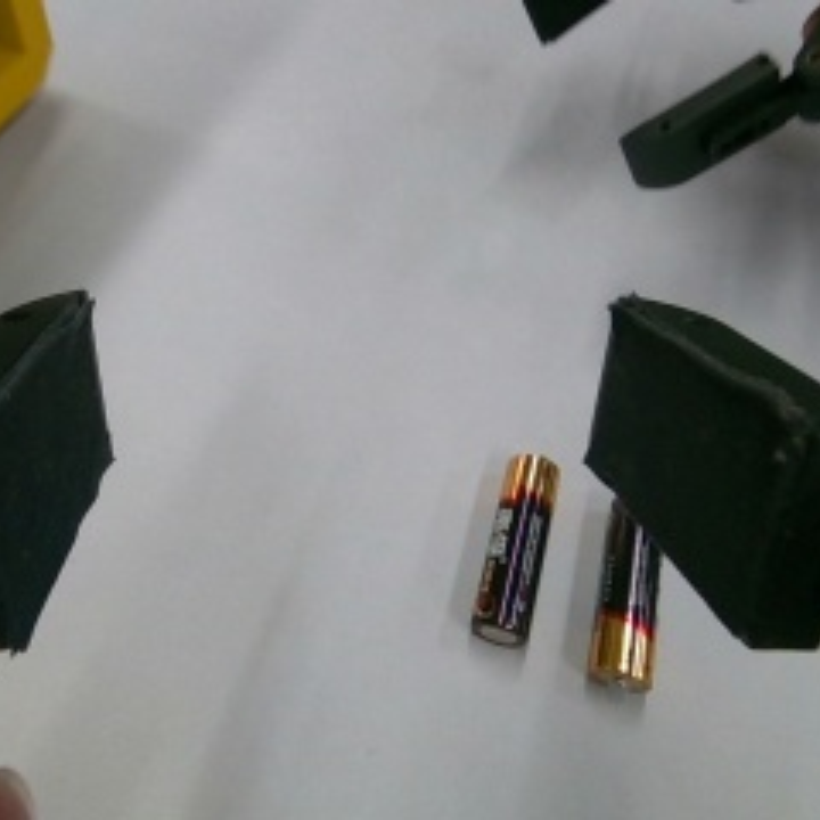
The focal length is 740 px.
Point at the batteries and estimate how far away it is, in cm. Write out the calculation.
Pixel: (514, 548)
Opposite edges: (496, 643), (534, 456)
Span in the image = √((534 − 496)² + (643 − 456)²) = 191 px
Physical span ≈ 5.1 cm
Distance from the camera = focal length × physical span ÷ span in the image = 740 × 5.1 ÷ 191 = 19.8 cm
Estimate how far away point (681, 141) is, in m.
0.202
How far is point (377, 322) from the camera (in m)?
0.237
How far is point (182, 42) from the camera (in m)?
0.309
